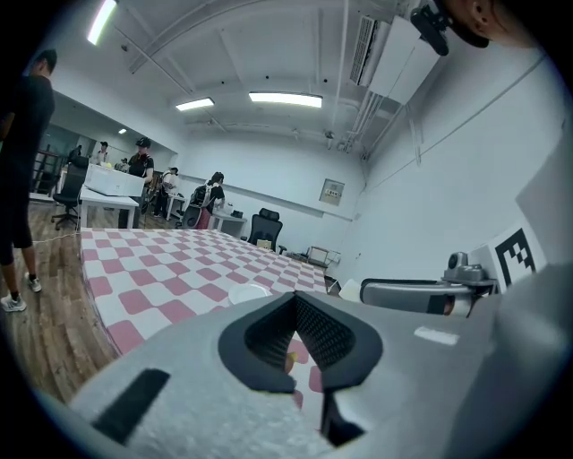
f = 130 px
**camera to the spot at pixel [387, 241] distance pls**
Close to 1.44 m.

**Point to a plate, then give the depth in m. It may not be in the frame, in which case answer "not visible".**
[249, 291], 0.43 m

